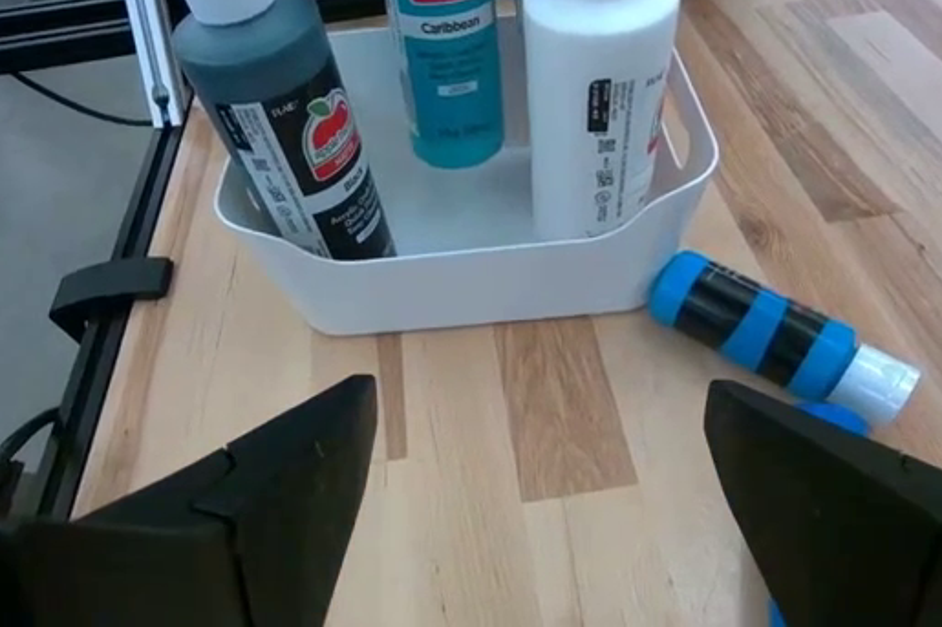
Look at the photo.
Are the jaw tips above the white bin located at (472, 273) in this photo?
No
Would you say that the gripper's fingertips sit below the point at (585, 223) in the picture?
Yes
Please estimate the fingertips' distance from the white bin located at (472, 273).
Around 138 millimetres
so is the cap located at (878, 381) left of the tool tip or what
No
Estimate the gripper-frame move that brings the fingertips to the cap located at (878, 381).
Right by 133 millimetres, then down by 49 millimetres, then forward by 98 millimetres
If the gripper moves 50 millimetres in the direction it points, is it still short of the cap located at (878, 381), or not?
Yes
